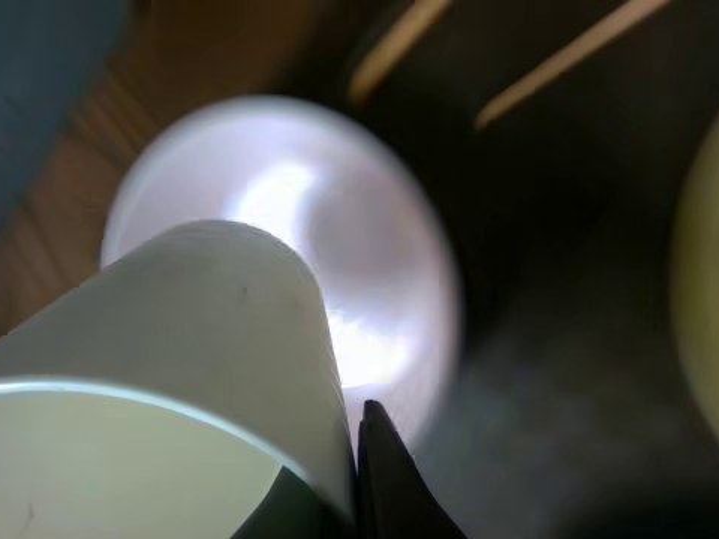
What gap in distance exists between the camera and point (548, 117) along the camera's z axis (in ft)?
0.523

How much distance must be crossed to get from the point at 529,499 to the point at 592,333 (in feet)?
0.215

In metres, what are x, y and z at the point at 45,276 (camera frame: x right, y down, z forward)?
(-0.162, 0.003, 0.242)

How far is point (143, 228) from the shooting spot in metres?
0.158

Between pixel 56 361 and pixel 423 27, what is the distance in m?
0.155

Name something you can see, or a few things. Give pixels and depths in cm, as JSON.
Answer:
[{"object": "cup", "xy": [164, 345], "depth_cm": 6.6}, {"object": "bowl", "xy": [366, 256], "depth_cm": 16.7}]

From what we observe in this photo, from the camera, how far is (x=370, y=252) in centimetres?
16.6

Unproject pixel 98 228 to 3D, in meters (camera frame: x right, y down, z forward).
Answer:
(-0.126, -0.020, 0.227)

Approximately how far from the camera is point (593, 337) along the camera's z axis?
164 mm

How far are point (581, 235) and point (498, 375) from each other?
0.056 m

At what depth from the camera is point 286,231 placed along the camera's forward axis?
0.174 m

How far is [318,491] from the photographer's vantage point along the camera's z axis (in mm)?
62

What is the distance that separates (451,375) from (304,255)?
0.228 feet

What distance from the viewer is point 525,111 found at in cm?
16.1

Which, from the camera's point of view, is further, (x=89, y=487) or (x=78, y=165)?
(x=78, y=165)

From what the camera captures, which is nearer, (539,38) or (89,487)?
(89,487)

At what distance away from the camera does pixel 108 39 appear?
0.203 metres
